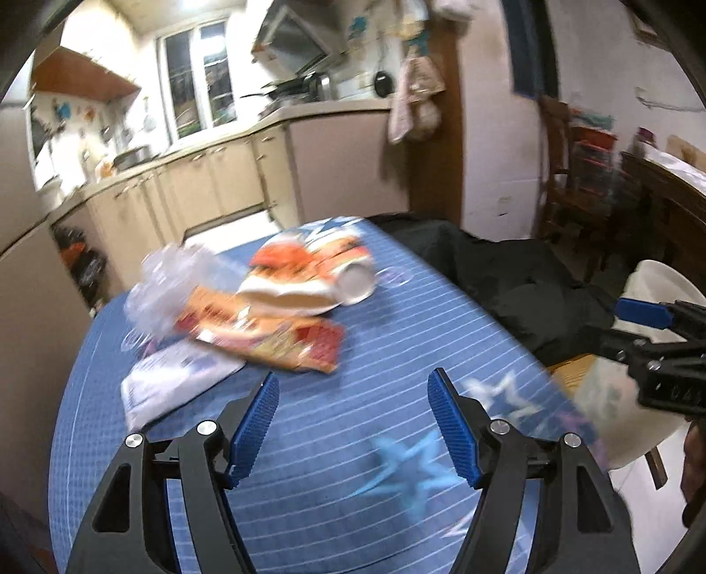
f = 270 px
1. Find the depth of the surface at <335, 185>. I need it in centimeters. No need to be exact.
101 centimeters
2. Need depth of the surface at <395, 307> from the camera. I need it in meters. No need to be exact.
0.29 meters
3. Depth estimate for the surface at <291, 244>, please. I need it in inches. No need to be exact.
11 inches
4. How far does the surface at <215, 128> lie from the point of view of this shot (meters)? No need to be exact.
2.05 meters
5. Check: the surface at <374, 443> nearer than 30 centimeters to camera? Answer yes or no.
Yes
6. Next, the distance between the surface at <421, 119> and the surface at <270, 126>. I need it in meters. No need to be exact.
0.63 meters
